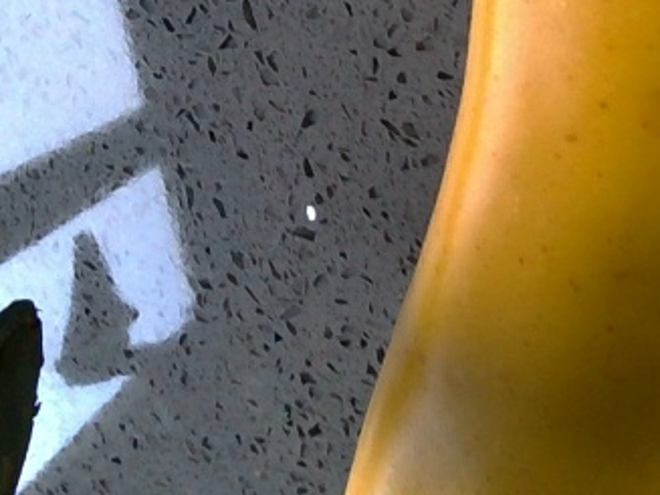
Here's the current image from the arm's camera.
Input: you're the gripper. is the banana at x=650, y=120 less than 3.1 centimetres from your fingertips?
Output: No.
